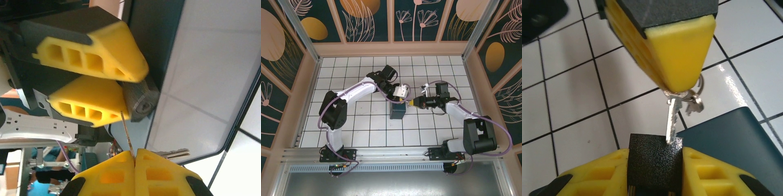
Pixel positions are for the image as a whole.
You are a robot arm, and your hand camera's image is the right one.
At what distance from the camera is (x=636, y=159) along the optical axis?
8.8 centimetres

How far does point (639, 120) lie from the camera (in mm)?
238

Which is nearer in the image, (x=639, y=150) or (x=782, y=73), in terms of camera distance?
(x=639, y=150)

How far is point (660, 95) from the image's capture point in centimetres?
24.4

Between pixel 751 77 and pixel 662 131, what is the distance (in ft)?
0.484

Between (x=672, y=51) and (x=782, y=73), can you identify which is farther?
(x=782, y=73)

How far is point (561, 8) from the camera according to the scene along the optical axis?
4.15 inches

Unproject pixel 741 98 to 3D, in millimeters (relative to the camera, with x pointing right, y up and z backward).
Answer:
(124, 1, -222)

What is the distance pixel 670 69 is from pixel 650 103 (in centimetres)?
16.4

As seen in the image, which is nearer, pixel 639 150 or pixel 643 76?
pixel 639 150

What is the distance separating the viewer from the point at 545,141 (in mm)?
255

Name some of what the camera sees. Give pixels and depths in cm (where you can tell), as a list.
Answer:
- padlock (654, 161): 8.6 cm
- spare key (695, 106): 10.5 cm
- ring (697, 87)

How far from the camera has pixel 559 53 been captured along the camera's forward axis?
304mm

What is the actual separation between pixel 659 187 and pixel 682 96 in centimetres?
5.0

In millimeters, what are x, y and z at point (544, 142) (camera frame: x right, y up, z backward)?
(-171, -70, -255)

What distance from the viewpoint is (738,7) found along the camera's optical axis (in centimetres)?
26.5

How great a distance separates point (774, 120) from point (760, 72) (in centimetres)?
6.9

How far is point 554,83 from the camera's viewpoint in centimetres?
28.5
